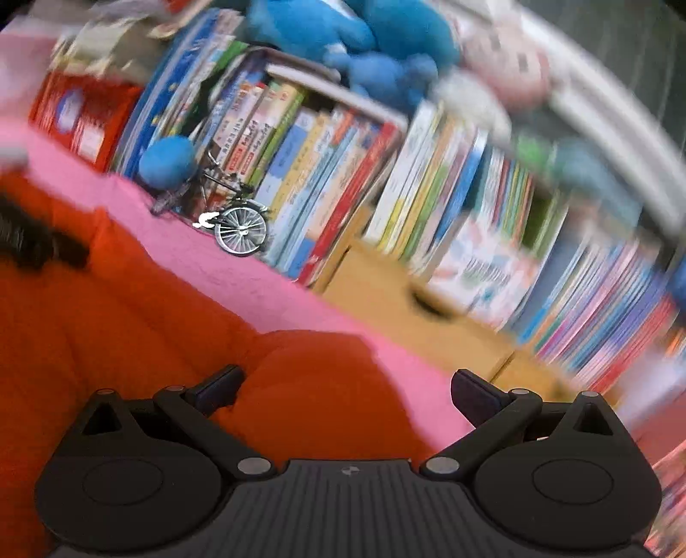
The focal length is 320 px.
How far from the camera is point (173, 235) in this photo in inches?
12.74

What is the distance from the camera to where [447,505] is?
0.044 metres

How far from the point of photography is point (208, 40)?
298 mm

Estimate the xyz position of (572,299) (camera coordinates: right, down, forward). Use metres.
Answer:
(0.295, 0.007, 0.352)

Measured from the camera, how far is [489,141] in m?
0.368

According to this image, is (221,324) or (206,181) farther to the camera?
(206,181)

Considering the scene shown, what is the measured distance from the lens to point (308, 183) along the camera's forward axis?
0.385 metres

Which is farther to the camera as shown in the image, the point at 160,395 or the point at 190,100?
the point at 190,100

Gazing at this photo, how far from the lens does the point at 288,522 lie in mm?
41

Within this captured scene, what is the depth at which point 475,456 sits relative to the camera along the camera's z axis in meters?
0.059

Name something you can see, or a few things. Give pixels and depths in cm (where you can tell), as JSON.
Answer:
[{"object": "towel", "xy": [266, 283], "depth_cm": 35.2}, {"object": "garment", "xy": [128, 309]}]

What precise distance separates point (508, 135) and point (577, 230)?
0.178 m

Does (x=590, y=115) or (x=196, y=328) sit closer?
(x=196, y=328)

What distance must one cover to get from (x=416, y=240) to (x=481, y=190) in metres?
0.113

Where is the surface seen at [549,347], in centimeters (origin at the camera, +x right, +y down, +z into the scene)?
(27.4, 7.3, 37.6)

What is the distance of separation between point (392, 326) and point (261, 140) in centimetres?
28.7

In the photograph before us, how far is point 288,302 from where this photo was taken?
1.115 ft

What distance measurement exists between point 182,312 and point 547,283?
0.413 metres
